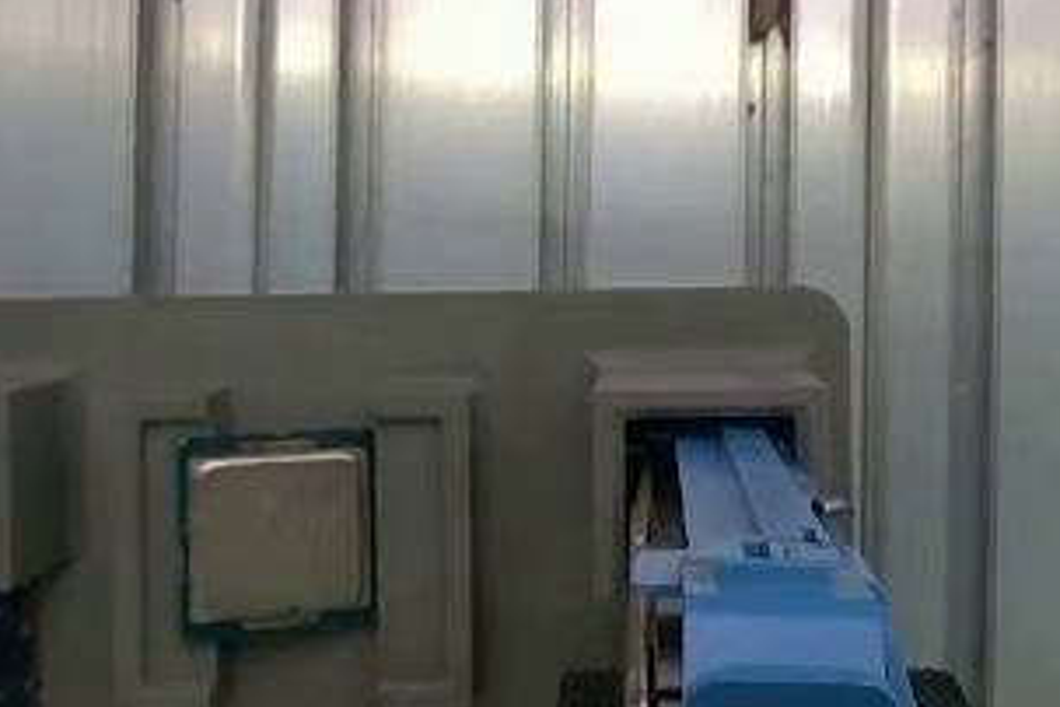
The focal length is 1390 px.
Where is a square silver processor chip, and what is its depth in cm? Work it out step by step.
Pixel: (274, 512)
Endpoints: (187, 533), (365, 533)
Span in pixels = 365 − 187 = 178 px
Real span ≈ 3.2 cm
Distance from the camera = focal length × real span / span in pixels = 1390 × 3.2 / 178 = 25.0 cm
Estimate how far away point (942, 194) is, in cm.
27.4
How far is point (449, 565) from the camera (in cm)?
25.5
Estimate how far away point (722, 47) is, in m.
0.274
